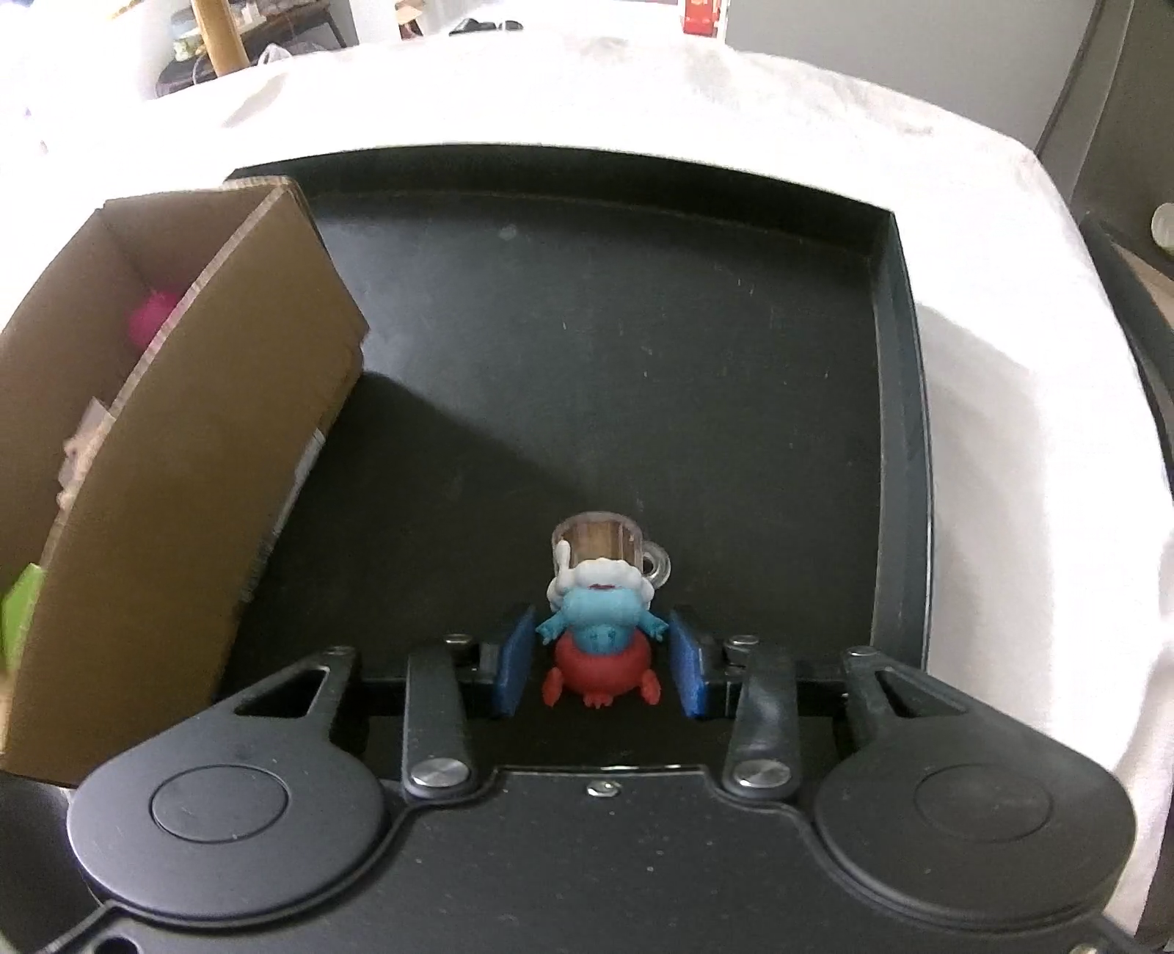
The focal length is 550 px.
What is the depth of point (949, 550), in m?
0.18
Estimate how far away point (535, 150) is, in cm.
24.9
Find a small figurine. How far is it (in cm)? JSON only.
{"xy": [601, 624], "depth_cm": 13.0}
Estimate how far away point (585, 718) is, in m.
0.16
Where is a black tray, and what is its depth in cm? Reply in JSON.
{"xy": [687, 349], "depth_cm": 22.7}
